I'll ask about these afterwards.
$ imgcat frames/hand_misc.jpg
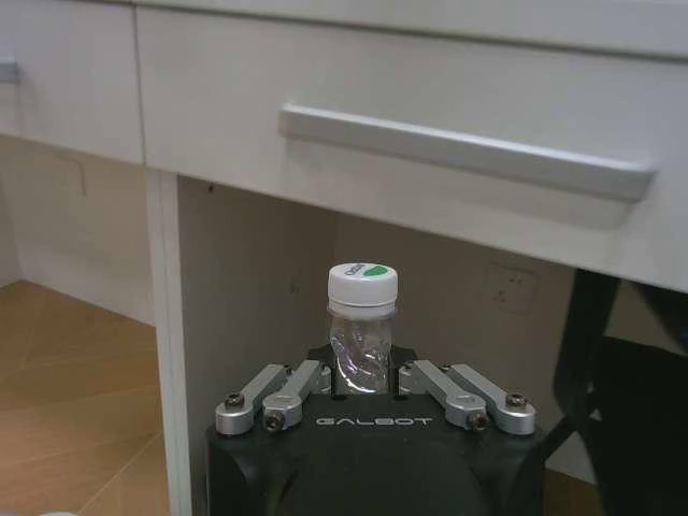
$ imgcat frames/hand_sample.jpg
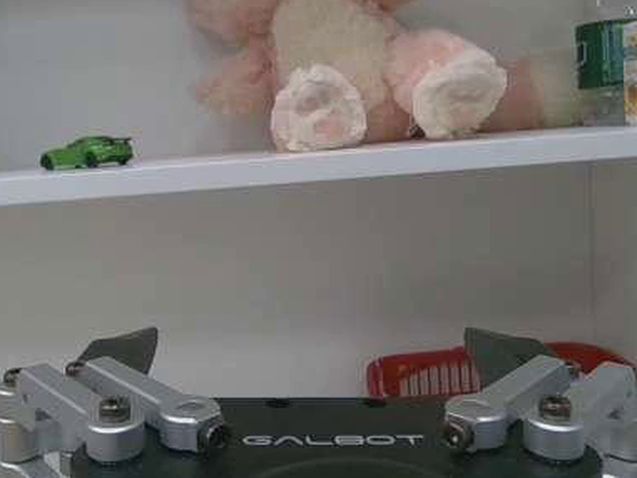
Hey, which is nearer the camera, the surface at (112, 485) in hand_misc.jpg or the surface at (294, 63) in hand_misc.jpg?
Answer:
The surface at (294, 63) in hand_misc.jpg sits closer.
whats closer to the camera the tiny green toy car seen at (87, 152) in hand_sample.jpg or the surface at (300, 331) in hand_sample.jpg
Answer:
The tiny green toy car seen at (87, 152) in hand_sample.jpg is closest.
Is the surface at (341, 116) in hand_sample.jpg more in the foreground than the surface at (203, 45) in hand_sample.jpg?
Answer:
yes
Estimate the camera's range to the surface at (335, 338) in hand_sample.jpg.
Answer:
It's about 71.8 cm away.
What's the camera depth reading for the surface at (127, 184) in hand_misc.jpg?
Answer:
Approximately 101.3 cm.
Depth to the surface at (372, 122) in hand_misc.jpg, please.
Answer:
Close to 26.2 cm.
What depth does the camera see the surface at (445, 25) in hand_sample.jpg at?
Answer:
Roughly 66.8 cm.
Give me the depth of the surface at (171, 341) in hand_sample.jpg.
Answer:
About 71.1 cm.
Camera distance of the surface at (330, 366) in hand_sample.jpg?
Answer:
About 72.3 cm.
